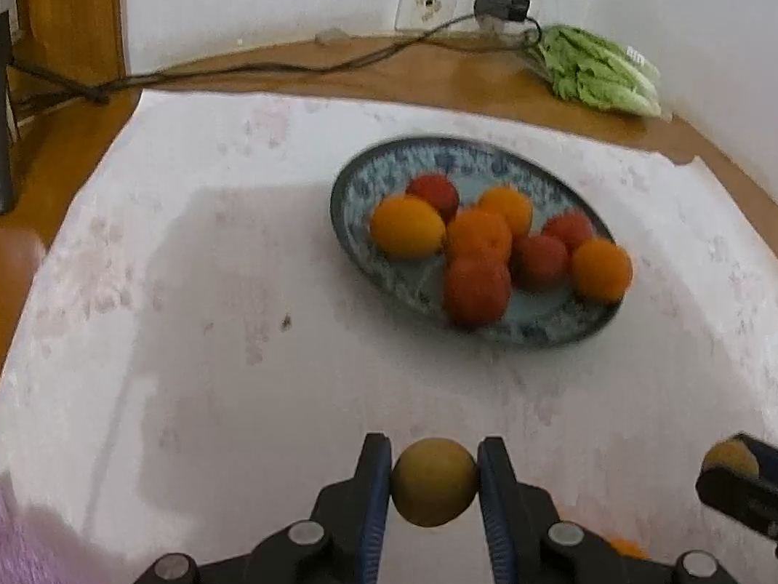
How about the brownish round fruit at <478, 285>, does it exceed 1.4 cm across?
yes
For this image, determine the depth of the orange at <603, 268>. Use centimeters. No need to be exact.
about 22 cm
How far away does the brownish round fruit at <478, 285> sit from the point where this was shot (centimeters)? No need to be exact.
about 19 cm
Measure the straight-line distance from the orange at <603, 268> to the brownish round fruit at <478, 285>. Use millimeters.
about 75 mm
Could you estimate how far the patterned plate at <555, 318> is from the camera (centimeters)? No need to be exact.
about 23 cm
